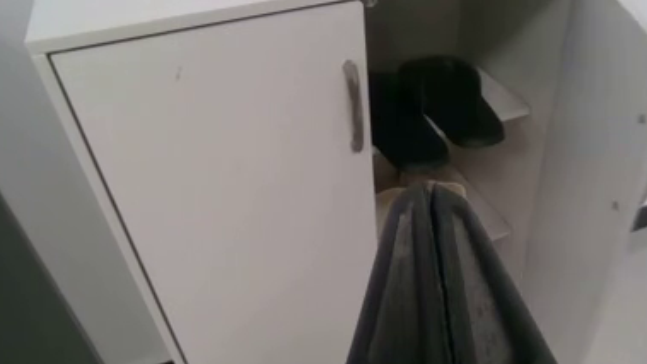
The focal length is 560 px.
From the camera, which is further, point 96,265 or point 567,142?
point 96,265

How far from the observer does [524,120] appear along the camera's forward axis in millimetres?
695

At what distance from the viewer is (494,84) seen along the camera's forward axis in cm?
72.8

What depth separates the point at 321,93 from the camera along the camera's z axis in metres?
0.524

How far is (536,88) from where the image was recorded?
0.658 metres

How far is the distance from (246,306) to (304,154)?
20.2 cm

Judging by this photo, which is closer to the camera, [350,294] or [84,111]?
[84,111]

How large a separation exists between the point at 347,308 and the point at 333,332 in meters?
0.045

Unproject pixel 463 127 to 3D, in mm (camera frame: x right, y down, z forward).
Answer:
(162, -63, 634)

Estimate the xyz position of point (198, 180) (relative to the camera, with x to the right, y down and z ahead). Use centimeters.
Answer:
(-11.5, 0.0, 53.9)

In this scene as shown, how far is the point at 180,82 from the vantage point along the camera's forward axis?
0.487m

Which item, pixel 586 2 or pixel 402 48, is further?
pixel 402 48

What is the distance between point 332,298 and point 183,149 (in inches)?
10.32

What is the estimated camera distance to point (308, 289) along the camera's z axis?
2.129 ft

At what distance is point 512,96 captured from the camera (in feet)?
2.293

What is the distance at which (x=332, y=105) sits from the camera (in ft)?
1.748

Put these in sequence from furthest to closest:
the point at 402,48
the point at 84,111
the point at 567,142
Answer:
the point at 402,48, the point at 567,142, the point at 84,111

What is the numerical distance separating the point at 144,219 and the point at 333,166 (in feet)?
0.619

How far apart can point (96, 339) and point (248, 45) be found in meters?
0.700

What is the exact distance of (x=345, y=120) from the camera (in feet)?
1.789

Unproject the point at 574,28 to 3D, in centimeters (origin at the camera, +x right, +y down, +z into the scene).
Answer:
(26.6, -16.3, 57.5)

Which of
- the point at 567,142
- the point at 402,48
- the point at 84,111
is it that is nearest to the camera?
the point at 84,111

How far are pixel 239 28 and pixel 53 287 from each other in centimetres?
59.9
